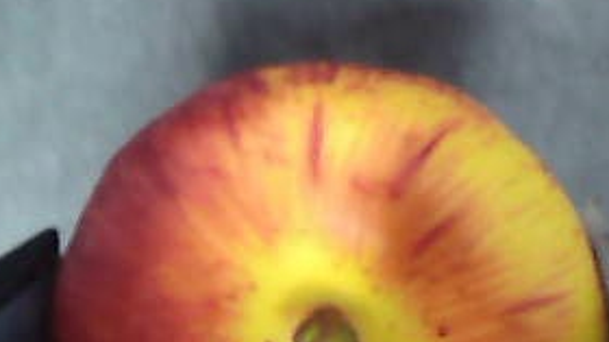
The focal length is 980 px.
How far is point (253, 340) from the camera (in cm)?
10.4
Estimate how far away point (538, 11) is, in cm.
17.1
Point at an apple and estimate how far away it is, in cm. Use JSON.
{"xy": [329, 301], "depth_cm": 10.5}
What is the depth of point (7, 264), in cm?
11.5
